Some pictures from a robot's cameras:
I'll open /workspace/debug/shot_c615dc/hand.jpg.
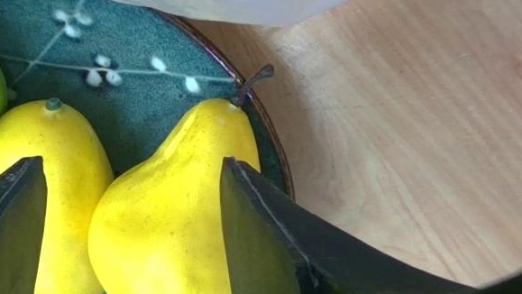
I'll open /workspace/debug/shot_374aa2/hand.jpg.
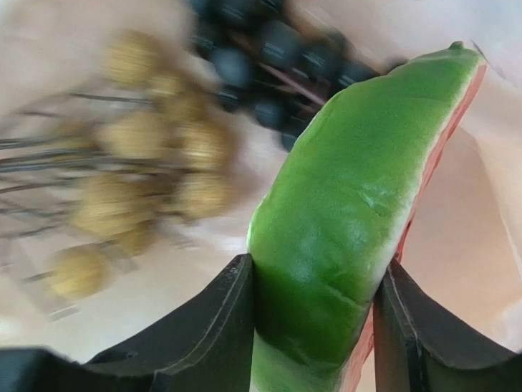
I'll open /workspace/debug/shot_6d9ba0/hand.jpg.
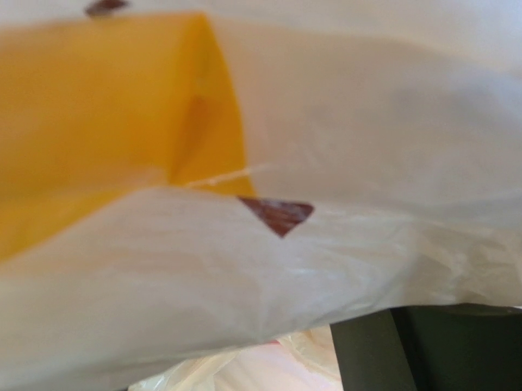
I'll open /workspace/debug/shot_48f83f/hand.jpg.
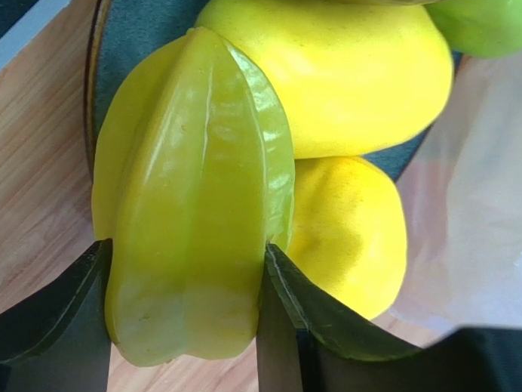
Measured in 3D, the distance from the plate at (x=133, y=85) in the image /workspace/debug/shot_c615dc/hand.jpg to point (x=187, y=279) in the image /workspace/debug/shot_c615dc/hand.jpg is 0.091 metres.
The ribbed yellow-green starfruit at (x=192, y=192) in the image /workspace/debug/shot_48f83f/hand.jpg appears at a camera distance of 0.118 metres.
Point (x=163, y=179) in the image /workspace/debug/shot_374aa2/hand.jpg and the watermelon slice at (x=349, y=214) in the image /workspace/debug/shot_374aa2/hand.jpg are 0.163 metres apart.
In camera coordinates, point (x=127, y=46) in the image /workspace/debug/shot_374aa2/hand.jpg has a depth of 0.248 metres.
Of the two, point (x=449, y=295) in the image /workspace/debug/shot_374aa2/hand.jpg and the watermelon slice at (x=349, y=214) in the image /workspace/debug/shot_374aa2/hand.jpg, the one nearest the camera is the watermelon slice at (x=349, y=214) in the image /workspace/debug/shot_374aa2/hand.jpg.
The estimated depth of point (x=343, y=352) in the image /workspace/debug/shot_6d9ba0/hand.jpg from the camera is 0.114 metres.
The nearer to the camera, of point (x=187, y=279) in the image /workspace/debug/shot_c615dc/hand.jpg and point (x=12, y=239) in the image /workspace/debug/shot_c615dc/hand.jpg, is point (x=12, y=239) in the image /workspace/debug/shot_c615dc/hand.jpg.
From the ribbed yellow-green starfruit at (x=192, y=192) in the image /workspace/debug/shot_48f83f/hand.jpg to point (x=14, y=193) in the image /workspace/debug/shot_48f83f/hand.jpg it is 0.081 metres.
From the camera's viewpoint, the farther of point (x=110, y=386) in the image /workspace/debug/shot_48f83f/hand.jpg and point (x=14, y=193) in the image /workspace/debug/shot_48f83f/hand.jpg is point (x=110, y=386) in the image /workspace/debug/shot_48f83f/hand.jpg.
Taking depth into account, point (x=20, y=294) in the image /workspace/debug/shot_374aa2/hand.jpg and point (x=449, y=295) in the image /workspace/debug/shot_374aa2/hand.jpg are 0.245 metres apart.
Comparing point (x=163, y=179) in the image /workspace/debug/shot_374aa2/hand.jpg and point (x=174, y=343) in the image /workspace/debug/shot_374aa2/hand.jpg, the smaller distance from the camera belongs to point (x=174, y=343) in the image /workspace/debug/shot_374aa2/hand.jpg.
